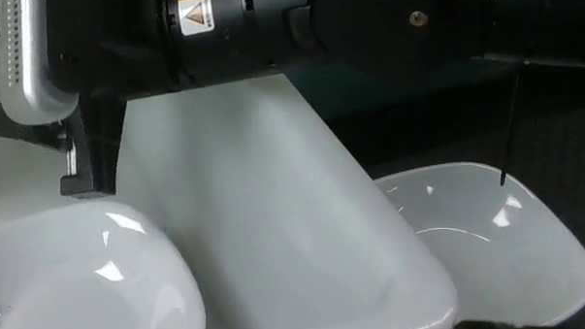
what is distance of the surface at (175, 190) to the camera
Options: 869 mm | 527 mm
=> 527 mm
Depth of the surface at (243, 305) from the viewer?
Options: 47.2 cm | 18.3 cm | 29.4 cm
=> 47.2 cm
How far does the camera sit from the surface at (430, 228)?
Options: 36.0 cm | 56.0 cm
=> 56.0 cm
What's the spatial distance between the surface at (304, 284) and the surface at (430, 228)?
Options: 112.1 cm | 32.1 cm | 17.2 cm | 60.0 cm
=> 17.2 cm
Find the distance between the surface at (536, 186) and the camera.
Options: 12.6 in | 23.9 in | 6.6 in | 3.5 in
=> 23.9 in
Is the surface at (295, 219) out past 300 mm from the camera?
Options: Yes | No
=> Yes
